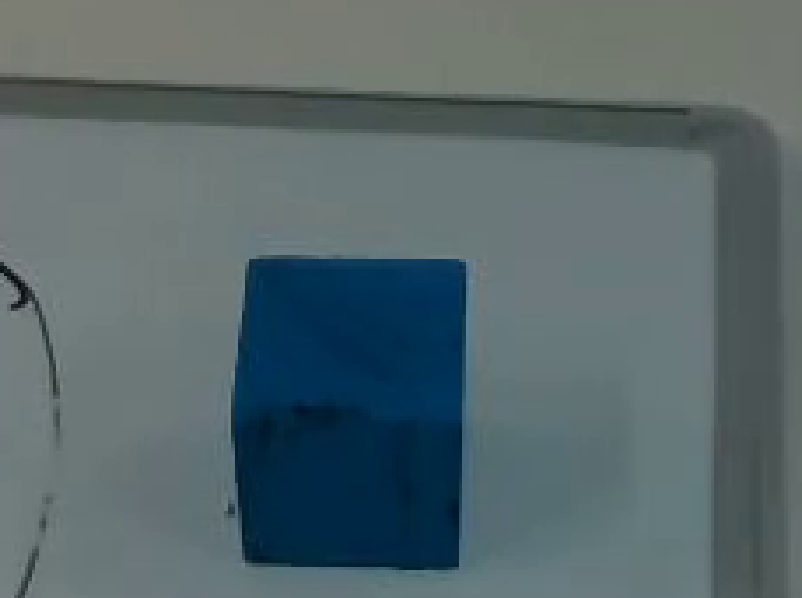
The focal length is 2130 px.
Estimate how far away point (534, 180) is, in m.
0.565
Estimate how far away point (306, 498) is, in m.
0.458
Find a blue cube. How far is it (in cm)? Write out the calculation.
Pixel: (355, 344)
Edges: (348, 260), (348, 564)
Apparent span = 564 − 260 = 304 px
Physical span ≈ 6.7 cm
Depth = focal length × physical span / apparent span = 2130 × 6.7 / 304 = 46.9 cm
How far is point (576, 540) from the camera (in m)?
0.481
